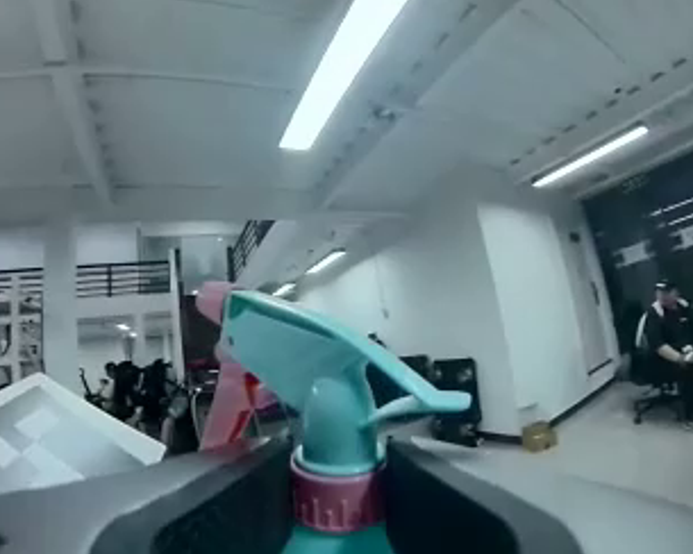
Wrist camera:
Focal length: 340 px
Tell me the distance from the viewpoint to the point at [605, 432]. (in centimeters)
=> 285.9 centimeters
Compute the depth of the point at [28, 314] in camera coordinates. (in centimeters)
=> 222.8 centimeters
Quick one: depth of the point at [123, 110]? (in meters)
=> 1.990 meters
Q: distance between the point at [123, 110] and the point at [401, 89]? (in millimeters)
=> 2027 millimeters
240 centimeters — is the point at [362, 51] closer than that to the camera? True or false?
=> true
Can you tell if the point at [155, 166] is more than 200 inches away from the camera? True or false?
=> false
